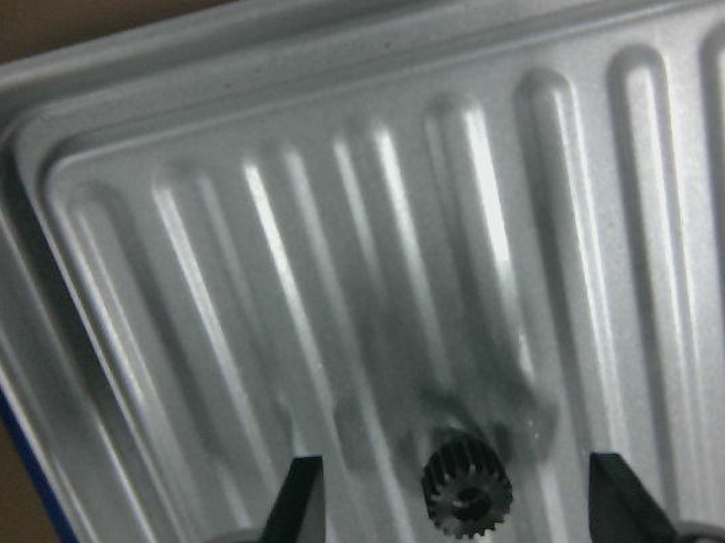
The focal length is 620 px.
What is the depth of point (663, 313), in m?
0.153
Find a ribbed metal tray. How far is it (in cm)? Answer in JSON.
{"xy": [481, 183], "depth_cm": 14.2}
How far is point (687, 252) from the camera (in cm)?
14.8
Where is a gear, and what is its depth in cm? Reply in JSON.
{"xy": [466, 485], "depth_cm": 15.2}
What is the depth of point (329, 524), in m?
0.168
